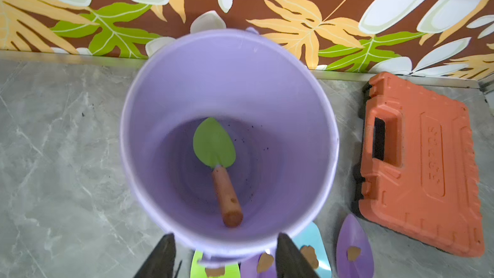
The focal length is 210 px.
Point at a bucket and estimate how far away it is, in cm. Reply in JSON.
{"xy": [218, 71], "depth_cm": 26.5}
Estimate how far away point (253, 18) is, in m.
0.36
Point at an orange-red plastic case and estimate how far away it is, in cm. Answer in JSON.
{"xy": [421, 166], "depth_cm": 35.4}
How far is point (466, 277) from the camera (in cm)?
35.9
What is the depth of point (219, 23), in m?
0.37
